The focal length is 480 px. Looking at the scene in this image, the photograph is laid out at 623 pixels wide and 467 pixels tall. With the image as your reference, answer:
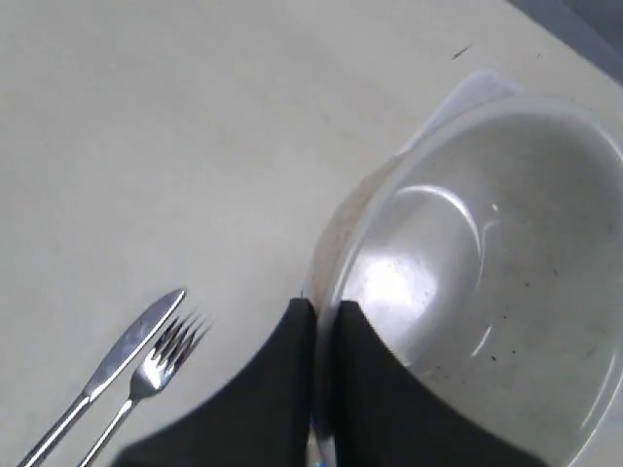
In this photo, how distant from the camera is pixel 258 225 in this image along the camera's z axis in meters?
0.386

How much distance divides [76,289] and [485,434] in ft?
1.209

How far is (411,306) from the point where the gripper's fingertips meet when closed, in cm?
6.6

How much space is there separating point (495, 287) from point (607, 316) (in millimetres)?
36

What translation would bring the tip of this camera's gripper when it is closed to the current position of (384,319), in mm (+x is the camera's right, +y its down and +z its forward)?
(25, 4, 53)

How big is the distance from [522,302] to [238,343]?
0.242m

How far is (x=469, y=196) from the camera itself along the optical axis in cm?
17.1

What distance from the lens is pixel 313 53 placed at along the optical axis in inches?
16.48

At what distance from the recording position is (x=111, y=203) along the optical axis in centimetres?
38.4

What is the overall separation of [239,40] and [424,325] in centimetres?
32.3

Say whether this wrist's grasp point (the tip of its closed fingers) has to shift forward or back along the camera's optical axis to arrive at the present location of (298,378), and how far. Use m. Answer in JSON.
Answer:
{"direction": "back", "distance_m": 0.040}

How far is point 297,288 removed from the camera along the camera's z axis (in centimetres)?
37.9

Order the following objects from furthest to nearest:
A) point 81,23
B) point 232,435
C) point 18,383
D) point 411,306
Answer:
point 81,23, point 18,383, point 411,306, point 232,435

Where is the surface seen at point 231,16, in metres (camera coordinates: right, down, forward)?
(-0.069, -0.173, 0.421)

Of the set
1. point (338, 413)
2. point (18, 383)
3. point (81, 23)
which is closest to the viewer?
point (338, 413)

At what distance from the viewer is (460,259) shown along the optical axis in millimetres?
179

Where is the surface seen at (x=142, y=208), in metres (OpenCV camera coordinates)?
(-0.134, -0.005, 0.384)

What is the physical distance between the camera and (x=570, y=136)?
0.445 ft

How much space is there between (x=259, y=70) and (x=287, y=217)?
13.1 centimetres

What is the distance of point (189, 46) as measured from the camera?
41.2 cm

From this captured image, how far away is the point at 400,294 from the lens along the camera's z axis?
17.4 cm

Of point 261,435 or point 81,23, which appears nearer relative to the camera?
point 261,435

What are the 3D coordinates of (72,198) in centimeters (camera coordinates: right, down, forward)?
(-18.9, -1.2, 38.3)

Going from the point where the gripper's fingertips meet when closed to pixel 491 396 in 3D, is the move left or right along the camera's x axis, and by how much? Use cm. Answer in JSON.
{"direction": "right", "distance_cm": 6.2}

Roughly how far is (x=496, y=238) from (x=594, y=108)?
32.2 cm

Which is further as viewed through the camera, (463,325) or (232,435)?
(463,325)

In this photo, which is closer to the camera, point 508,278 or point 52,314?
point 508,278
